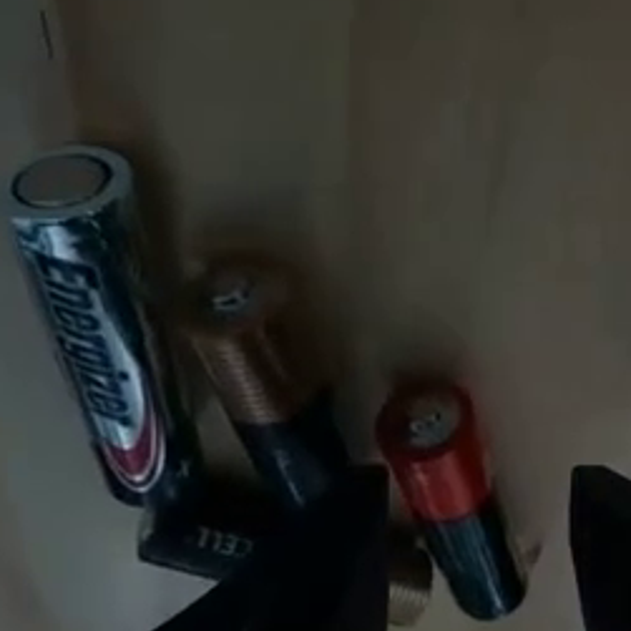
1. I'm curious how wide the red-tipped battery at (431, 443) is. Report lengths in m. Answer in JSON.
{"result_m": 0.012}
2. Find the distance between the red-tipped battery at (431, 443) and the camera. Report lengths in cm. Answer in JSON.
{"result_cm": 11.3}
